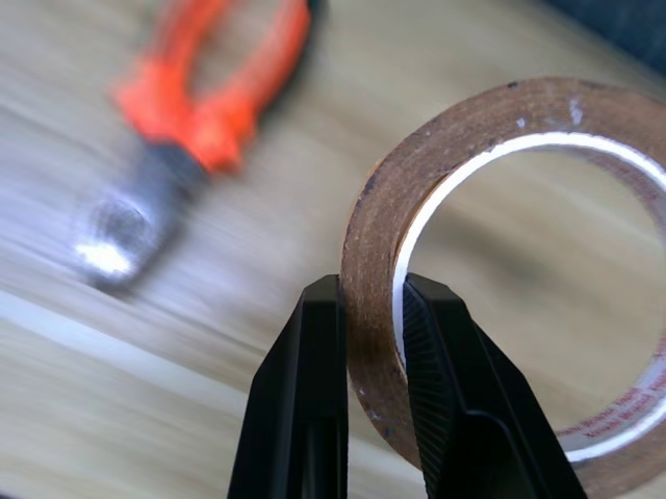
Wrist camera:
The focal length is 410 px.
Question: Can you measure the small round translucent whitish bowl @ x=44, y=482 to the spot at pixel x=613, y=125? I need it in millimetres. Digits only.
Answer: can't see any small round translucent whitish bowl

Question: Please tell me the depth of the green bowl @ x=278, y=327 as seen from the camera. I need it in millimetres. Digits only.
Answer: not in view

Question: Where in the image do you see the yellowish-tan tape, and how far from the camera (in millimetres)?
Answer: x=521, y=105, 99 mm

